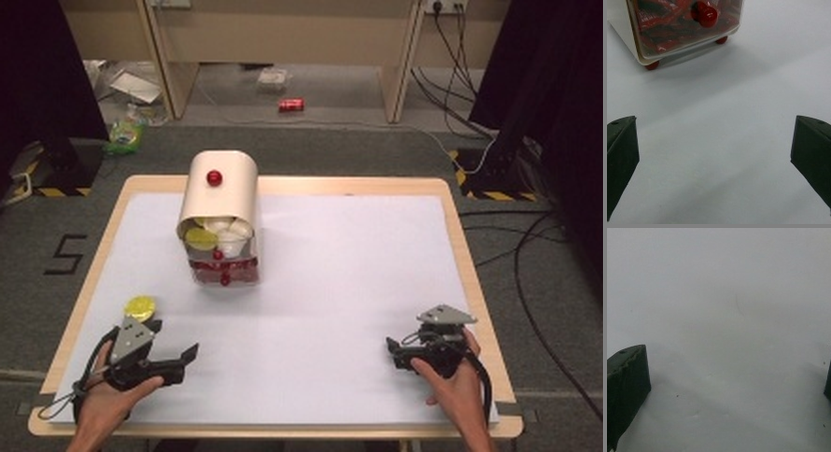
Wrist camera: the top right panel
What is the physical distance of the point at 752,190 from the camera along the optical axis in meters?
0.137

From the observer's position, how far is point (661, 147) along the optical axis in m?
0.152

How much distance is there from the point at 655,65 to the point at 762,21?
181mm

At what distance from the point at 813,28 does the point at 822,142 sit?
0.264m

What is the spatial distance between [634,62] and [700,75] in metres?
0.078

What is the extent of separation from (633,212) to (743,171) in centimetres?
7.7

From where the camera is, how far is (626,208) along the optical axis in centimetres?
12.1

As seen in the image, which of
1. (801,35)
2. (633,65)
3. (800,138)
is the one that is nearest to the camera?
(800,138)

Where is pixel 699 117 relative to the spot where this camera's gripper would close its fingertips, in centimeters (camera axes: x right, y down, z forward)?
(-1.6, -0.2, 6.0)

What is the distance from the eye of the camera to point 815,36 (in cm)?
28.0

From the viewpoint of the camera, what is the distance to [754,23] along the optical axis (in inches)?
11.61

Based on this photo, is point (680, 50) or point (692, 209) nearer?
point (692, 209)

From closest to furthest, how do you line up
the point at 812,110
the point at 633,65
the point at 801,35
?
the point at 812,110
the point at 633,65
the point at 801,35

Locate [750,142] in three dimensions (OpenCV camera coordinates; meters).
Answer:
(0.024, 0.024, 0.162)

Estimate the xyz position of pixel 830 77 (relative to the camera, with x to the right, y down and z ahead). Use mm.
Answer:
(116, -36, 224)

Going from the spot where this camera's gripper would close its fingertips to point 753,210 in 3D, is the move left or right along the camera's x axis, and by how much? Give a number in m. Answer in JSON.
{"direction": "right", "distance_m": 0.023}

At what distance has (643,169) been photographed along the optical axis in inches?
5.48

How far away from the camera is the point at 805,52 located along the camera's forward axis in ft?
0.830

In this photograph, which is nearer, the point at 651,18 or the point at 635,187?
the point at 635,187

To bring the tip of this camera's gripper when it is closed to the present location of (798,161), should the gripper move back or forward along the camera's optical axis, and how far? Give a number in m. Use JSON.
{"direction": "back", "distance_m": 0.018}

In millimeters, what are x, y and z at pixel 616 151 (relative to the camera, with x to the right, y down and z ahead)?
(-38, 15, 73)

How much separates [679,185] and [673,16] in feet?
0.457

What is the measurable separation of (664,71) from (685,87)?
0.034 metres

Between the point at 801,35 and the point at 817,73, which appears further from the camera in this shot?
the point at 801,35

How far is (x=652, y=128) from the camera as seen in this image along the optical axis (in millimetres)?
163

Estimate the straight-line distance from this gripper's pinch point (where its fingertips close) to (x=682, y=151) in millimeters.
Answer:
51

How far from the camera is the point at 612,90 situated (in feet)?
0.613
